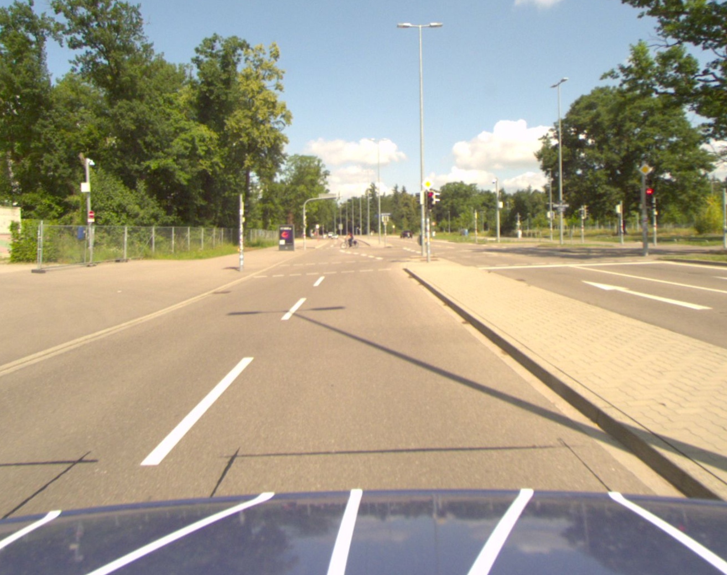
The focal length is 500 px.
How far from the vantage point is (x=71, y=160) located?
123 feet

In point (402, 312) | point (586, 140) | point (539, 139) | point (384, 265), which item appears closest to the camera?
point (402, 312)

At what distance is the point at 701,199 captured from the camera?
61966mm

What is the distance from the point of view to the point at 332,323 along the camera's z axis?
9.57 meters

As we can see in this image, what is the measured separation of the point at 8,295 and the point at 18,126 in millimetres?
33458

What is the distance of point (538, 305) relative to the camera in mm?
9872

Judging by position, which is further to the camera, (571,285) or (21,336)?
(571,285)

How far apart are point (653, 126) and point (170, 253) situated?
59.3 m

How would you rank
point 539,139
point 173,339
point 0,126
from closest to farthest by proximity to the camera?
point 173,339, point 0,126, point 539,139

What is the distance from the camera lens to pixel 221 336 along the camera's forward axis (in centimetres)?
876

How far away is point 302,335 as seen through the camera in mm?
8557

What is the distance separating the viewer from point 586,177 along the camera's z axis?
213ft

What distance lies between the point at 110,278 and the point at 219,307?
32.2ft

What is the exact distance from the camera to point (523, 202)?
78835 millimetres

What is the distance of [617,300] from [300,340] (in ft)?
23.5

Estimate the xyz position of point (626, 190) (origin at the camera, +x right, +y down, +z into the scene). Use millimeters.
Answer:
(34214, -12776, 65418)

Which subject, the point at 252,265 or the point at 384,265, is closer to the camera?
the point at 384,265

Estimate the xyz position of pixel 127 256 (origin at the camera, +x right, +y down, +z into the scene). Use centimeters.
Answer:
(-1317, -177, 2778)

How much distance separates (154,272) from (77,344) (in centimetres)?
1497

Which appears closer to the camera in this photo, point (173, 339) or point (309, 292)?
point (173, 339)

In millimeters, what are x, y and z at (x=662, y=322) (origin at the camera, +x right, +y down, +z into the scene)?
(4952, 559, 8534)

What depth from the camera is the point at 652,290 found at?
12461mm

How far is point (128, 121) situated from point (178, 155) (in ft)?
13.3
